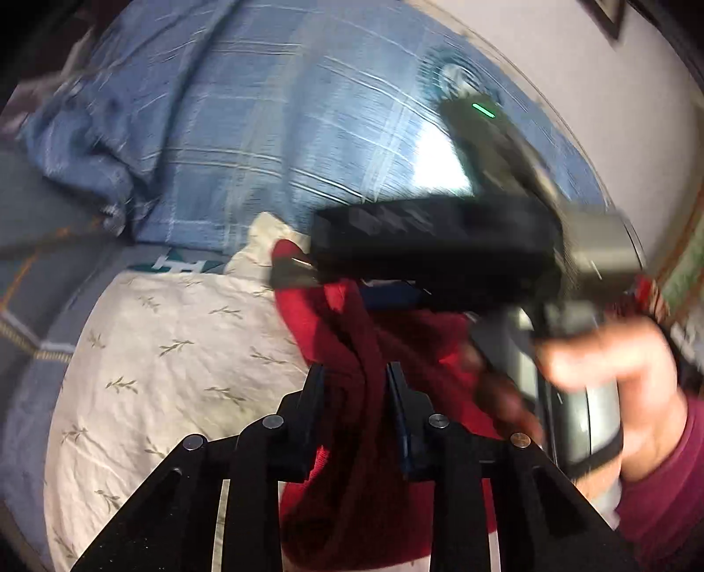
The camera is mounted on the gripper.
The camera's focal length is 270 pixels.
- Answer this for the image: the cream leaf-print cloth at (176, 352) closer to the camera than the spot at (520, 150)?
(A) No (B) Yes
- (A) No
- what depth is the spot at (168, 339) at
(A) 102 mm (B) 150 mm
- (B) 150 mm
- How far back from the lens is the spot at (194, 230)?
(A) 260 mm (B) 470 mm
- (A) 260 mm
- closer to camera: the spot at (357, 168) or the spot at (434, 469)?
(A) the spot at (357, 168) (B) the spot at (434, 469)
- (B) the spot at (434, 469)
